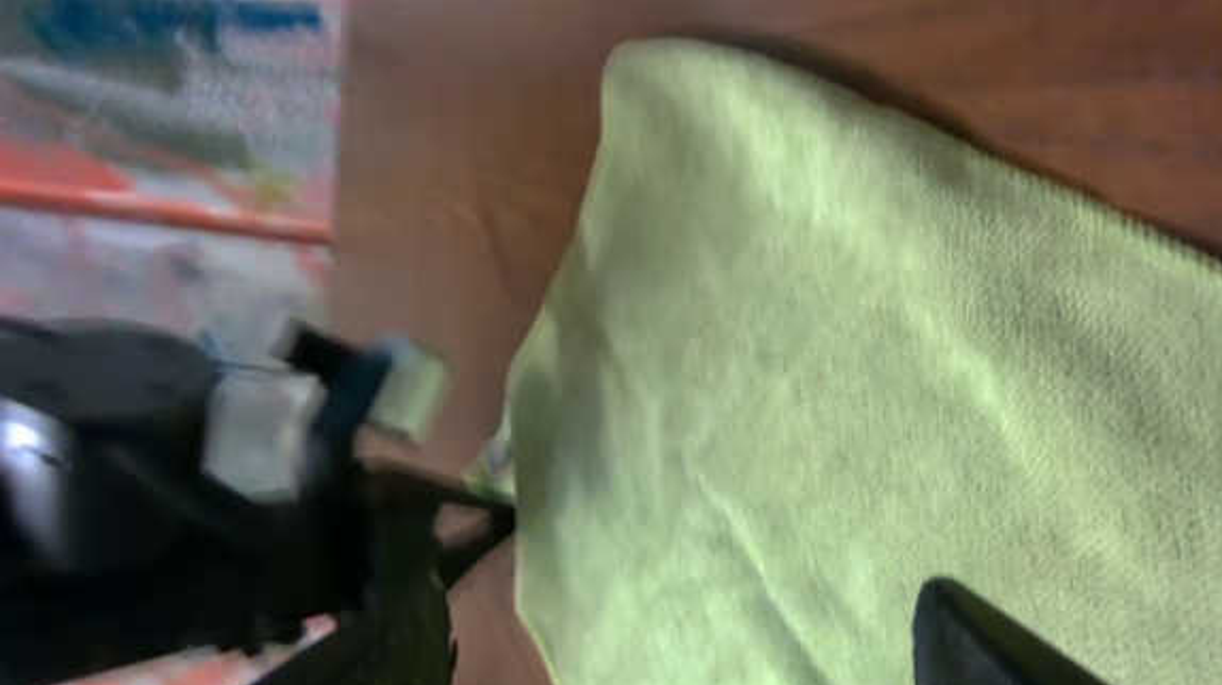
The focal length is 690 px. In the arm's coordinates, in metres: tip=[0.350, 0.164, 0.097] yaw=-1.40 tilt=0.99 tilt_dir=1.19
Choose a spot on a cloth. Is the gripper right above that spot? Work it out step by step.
Cloth: pixel (886, 377)
Going straight down, the gripper lands at: (1044, 537)
Gap right in the image ≈ -0.043 m
Gap up in the image ≈ 0.039 m
Image right, in the arm's axes = (cos(yaw), sin(yaw)) = (cos(-1.40), sin(-1.40)) = (0.170, -0.985)
Image up, in the arm's axes = (-sin(yaw), cos(yaw)) = (0.985, 0.170)
Move = gap right × image right + gap up × image up = -0.043 × (0.170, -0.985) + 0.039 × (0.985, 0.170) = (0.031, 0.049) m
Target = tip + move = (0.350, 0.164) + (0.031, 0.049) = (0.381, 0.213) m
Distance to move = √(0.031² + 0.049²) = 0.058 m
Lined up (within 0.02 m)? 0.058 ≥ 0.02, so no
